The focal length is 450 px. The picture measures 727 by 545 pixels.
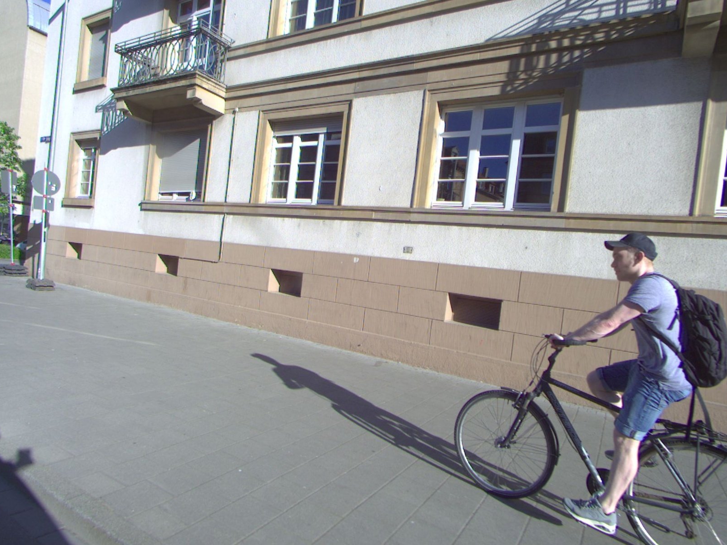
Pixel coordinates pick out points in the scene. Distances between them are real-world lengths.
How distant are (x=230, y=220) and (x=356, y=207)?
3132mm

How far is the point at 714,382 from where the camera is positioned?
7.66 ft

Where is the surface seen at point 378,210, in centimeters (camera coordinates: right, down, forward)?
(25, -99, 740)

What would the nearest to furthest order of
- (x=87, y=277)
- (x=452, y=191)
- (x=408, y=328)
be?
(x=408, y=328) → (x=452, y=191) → (x=87, y=277)

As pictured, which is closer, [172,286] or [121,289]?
[172,286]

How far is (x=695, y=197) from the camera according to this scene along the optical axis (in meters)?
5.26

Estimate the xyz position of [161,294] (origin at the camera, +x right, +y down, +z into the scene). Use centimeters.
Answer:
(-466, 48, 1034)

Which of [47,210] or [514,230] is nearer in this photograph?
[514,230]

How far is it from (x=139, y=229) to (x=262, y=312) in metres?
4.58

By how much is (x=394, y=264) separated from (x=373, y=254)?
0.44 m

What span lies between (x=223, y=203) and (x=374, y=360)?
189 inches

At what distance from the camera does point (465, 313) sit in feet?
22.6

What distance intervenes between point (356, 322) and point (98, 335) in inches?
157

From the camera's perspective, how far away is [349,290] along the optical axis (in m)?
7.65

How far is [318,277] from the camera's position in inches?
317

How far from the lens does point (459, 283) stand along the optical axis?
262 inches

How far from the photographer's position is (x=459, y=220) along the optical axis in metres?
6.68

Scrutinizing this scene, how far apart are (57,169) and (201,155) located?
620cm

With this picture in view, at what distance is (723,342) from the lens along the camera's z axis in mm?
2321

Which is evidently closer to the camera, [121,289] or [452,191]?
[452,191]

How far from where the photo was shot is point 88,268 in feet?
39.7

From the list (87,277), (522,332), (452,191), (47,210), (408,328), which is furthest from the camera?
(87,277)

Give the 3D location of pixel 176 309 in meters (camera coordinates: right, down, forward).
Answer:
(-4.20, 0.80, 10.04)
